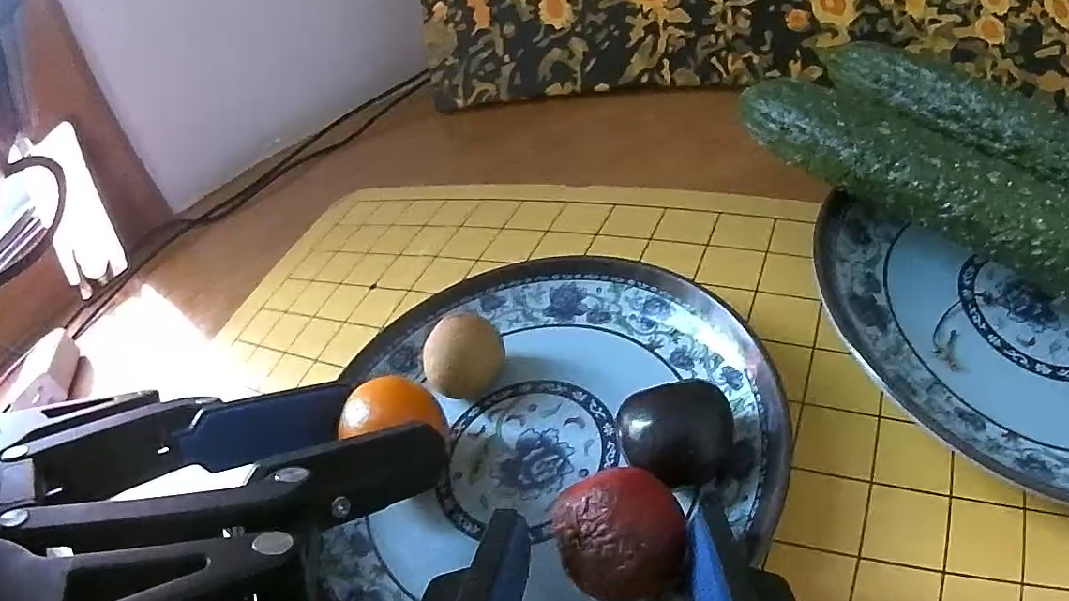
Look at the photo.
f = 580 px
In the camera image, which way does the gripper travel when it goes straight from the orange fruit at pixel <378, 404> over to the wrinkled red fruit at pixel <618, 527>: left or right? right
Measuring in pixels up from the bottom edge of the photo, is the wrinkled red fruit at pixel <618, 527> at a greater height than the orange fruit at pixel <378, 404>? no
Seen from the camera, does reaching the orange fruit at pixel <378, 404> from its left put the hand between the wrinkled red fruit at pixel <618, 527> and the orange fruit at pixel <378, 404>? no
Viewing this photo on a small screen that starts at the top and scrolls down, which of the wrinkled red fruit at pixel <618, 527> or the orange fruit at pixel <378, 404> comes into view first? the orange fruit
